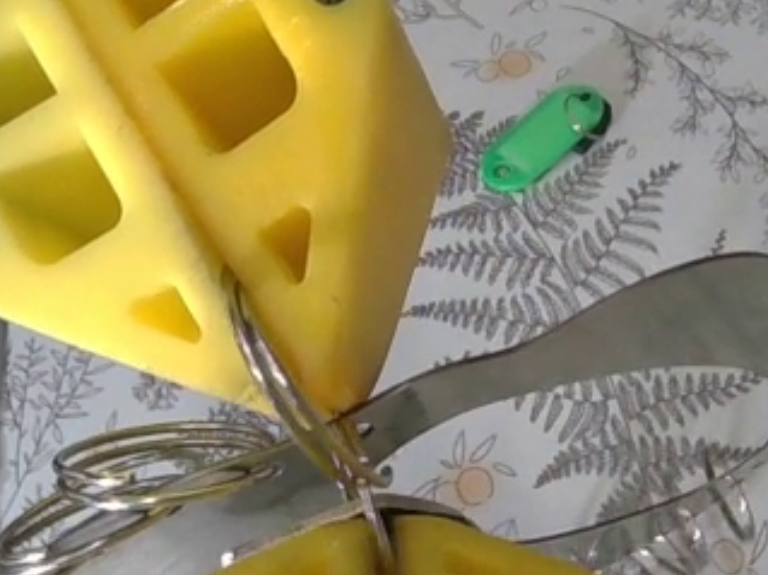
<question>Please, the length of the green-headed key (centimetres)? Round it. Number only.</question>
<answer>5</answer>
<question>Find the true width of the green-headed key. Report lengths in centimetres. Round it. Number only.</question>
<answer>2</answer>
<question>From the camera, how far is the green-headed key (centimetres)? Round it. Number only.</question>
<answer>31</answer>
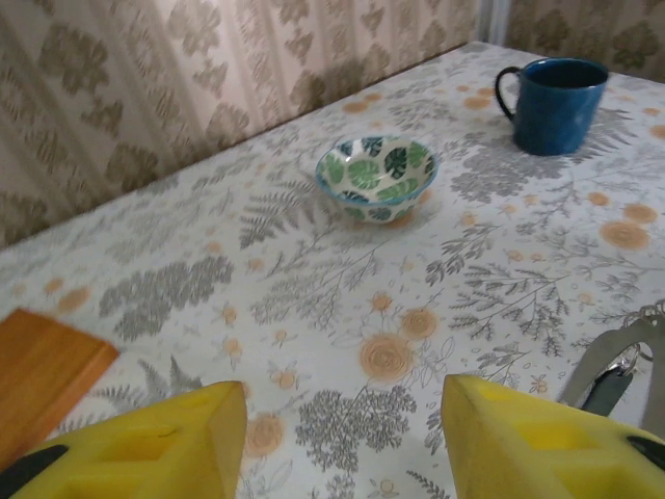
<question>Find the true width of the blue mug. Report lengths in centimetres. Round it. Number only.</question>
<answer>11</answer>
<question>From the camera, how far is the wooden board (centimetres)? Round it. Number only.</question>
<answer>32</answer>
